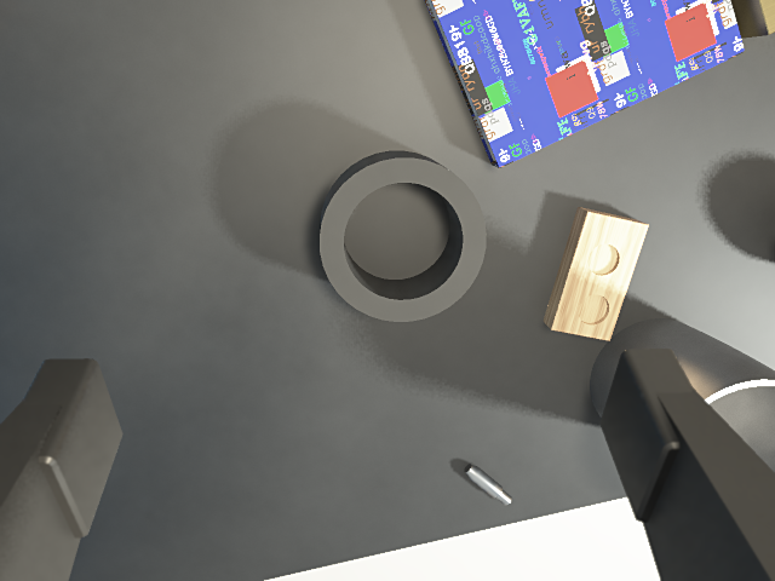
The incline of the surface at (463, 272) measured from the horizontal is 1°.
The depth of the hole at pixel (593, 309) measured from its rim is 0.4 centimeters.
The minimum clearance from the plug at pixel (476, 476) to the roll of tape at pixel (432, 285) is 14.3 centimeters.
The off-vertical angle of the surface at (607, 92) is 90°.
